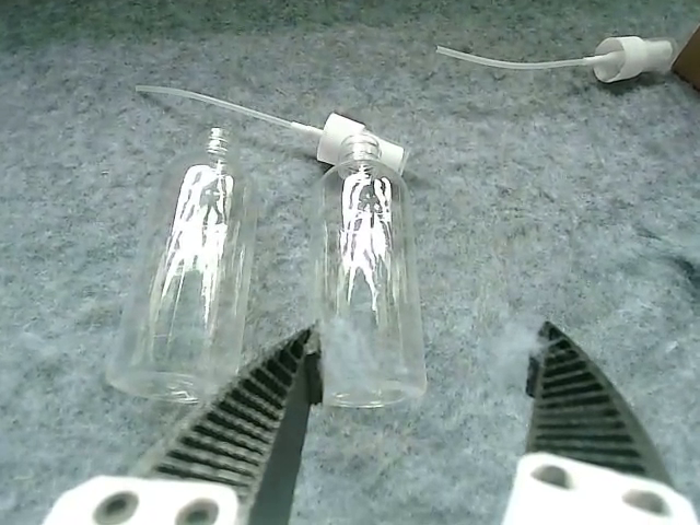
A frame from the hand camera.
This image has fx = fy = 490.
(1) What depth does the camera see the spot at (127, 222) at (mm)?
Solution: Maybe 218 millimetres.
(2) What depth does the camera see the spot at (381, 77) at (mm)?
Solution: Maybe 273 millimetres.
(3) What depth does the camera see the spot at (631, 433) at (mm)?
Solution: Maybe 86 millimetres.
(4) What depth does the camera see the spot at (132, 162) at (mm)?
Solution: Maybe 234 millimetres.
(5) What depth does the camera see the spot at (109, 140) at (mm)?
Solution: Maybe 241 millimetres.
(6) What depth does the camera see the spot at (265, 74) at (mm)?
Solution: Maybe 269 millimetres.
